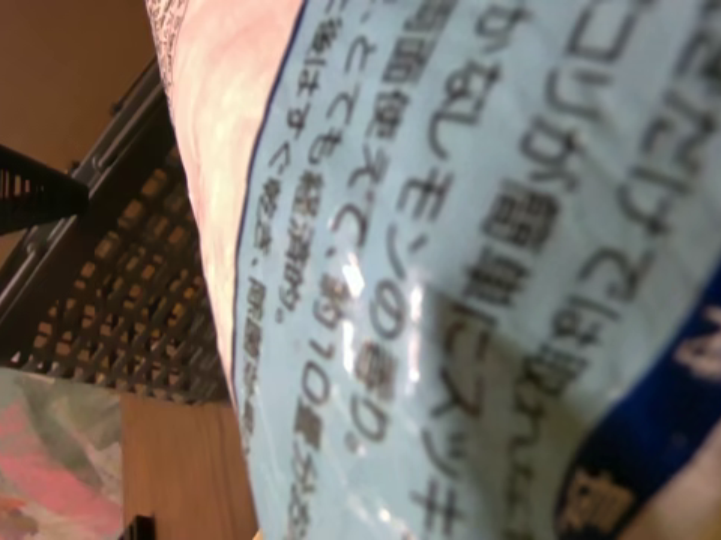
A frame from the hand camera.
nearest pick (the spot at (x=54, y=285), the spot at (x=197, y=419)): the spot at (x=54, y=285)
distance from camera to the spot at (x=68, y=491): 94.0 cm
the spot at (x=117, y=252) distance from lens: 45.3 cm
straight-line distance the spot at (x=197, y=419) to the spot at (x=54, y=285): 30.1 cm
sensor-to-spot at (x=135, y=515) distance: 64.8 cm
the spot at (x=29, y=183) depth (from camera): 24.2 cm
